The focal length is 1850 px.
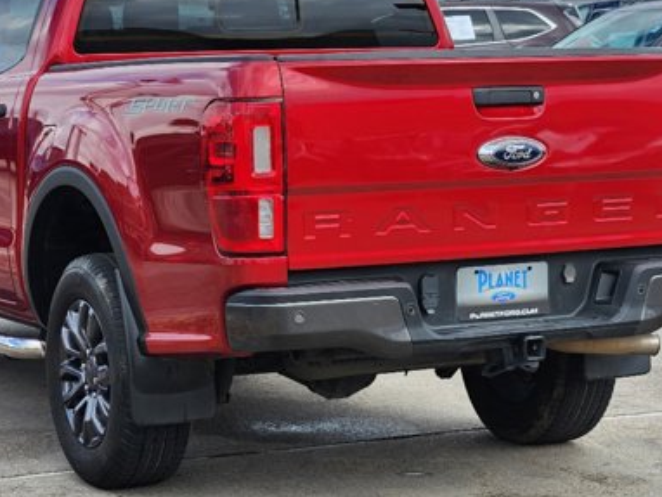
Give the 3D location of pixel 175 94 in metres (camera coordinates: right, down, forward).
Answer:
(-0.48, -0.48, 5.69)

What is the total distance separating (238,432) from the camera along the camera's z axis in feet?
24.0

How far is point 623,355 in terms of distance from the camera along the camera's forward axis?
663 centimetres

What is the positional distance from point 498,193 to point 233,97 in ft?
3.09

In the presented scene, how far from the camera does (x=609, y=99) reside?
19.7 feet

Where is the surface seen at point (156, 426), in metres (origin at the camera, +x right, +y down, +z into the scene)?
(-0.57, 0.59, 6.08)

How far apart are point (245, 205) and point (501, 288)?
945mm

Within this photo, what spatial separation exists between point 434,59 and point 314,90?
436 mm

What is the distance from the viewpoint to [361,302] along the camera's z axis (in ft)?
18.2

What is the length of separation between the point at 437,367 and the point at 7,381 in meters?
2.84

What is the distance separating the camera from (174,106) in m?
5.68

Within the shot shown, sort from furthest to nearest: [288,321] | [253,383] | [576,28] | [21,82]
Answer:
[576,28] → [253,383] → [21,82] → [288,321]

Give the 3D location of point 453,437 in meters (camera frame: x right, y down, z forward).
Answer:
(0.47, 0.73, 7.25)

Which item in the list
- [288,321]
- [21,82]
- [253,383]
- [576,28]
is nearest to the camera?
[288,321]

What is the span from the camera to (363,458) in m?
6.84

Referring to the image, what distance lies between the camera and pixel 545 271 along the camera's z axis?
5.99m

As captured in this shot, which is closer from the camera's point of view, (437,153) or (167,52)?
(437,153)

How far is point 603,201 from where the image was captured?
6.04 m

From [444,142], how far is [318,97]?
458 mm

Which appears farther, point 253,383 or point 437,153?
point 253,383

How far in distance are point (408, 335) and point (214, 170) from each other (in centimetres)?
78

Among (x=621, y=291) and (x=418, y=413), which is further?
(x=418, y=413)

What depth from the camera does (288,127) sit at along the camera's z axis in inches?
215
